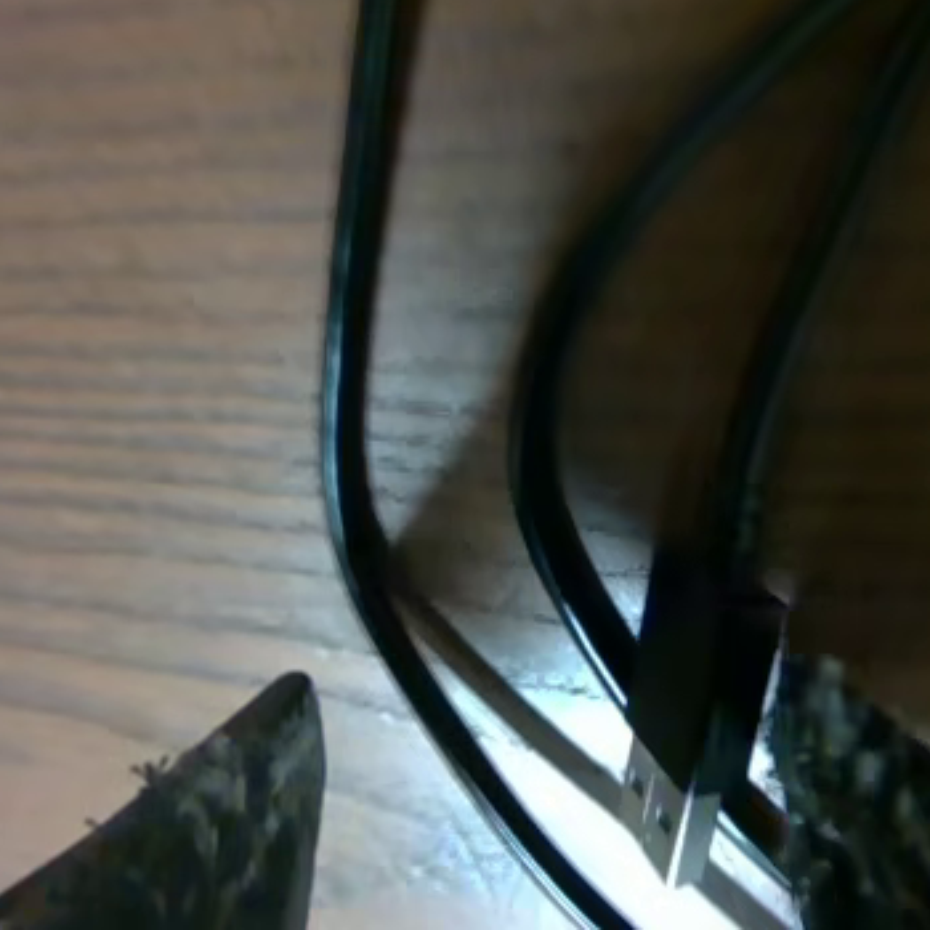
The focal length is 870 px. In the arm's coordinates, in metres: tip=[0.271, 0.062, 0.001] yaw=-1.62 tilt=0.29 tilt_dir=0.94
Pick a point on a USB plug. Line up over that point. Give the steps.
USB plug: pixel (689, 732)
Spot straight below the gripper: (546, 710)
Error right in the image ~ 0.018 m
Error up in the image ~ 0.006 m (as if seen from straight overhead; perspective puts the point's pixel below the landing spot)
Image right, in the arm's axes = (cos(yaw), sin(yaw)) = (cos(-1.62), sin(-1.62)) = (-0.049, -0.999)
Image up, in the arm's axes = (-sin(yaw), cos(yaw)) = (0.999, -0.049)
Move = error right * image right + error up * image up = 0.018 * (-0.049, -0.999) + 0.006 * (0.999, -0.049) = (0.005, -0.018) m
New position = tip + move = (0.271, 0.062) + (0.005, -0.018) = (0.276, 0.044) m
Distance to move = sqrt(0.005**2 + (-0.018)**2) = 0.019 m
Lined up already (within 0.02 m)? 0.019 < 0.02, so yes
